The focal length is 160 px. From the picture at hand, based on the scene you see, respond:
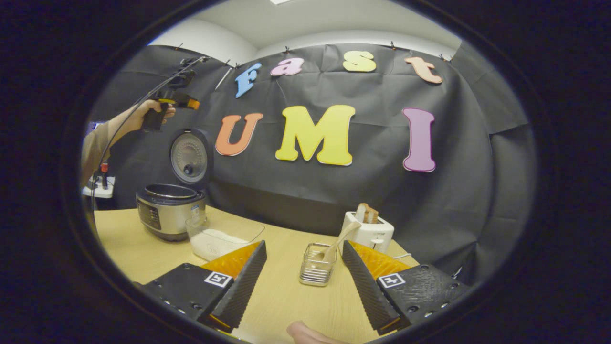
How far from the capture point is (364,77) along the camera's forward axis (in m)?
0.565

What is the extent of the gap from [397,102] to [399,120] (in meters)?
0.112

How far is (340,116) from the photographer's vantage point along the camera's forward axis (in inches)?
23.16

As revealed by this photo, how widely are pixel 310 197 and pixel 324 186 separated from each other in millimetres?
77

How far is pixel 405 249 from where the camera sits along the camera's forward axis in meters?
0.538

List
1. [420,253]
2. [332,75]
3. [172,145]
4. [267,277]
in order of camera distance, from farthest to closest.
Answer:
[332,75], [420,253], [172,145], [267,277]

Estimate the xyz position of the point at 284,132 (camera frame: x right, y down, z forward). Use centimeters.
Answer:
(-8.3, -28.7, 69.2)

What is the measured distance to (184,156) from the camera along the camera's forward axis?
1.521ft

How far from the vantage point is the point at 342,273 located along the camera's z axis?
36.4cm

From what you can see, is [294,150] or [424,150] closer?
[424,150]

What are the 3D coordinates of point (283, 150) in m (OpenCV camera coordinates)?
(-0.081, -0.181, 0.686)

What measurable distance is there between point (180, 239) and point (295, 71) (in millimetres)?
1094

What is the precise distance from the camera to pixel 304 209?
0.660 m

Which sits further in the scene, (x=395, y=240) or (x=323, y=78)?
(x=323, y=78)

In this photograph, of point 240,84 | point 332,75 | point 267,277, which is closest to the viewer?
point 267,277

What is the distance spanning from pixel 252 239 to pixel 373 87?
0.918 meters

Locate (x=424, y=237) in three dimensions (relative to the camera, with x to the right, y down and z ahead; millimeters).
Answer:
(539, 257, 496)

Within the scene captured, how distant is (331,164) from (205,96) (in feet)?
3.844

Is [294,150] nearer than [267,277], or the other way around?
[267,277]

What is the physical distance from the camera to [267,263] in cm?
39.0

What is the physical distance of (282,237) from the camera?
59.7cm

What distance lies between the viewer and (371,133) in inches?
21.25

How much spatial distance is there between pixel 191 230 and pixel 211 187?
0.591 m
